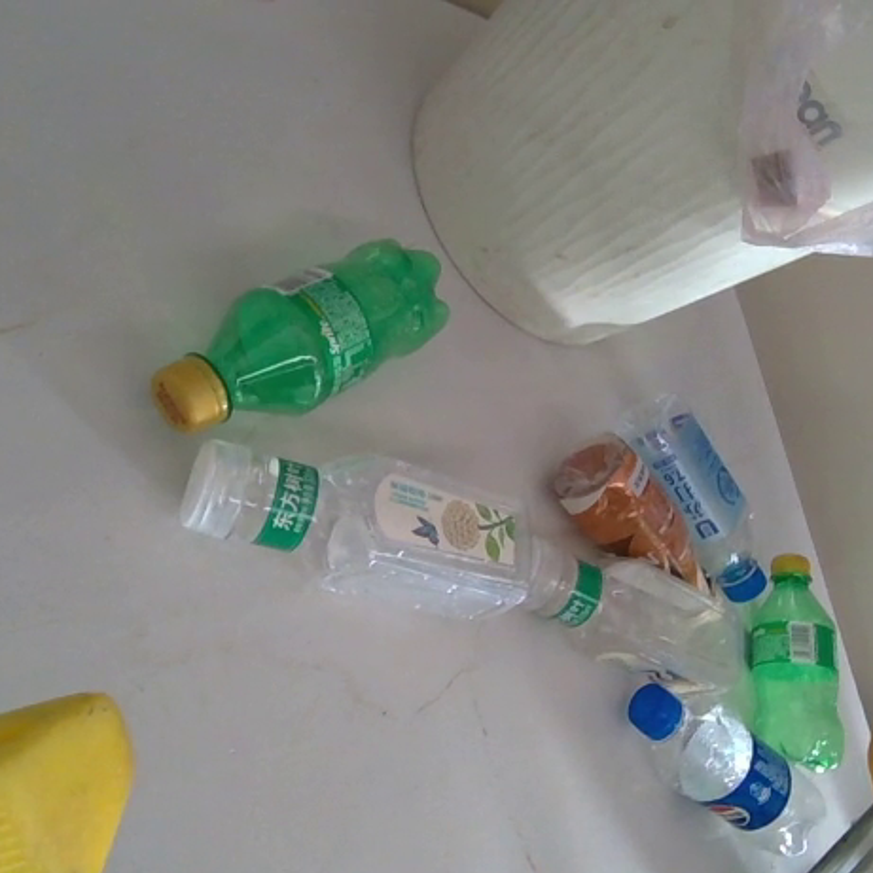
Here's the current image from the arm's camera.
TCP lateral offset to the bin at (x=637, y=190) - 0.075 meters right
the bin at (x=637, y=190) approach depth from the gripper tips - 0.340 meters
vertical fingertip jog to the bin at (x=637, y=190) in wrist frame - 0.028 meters up
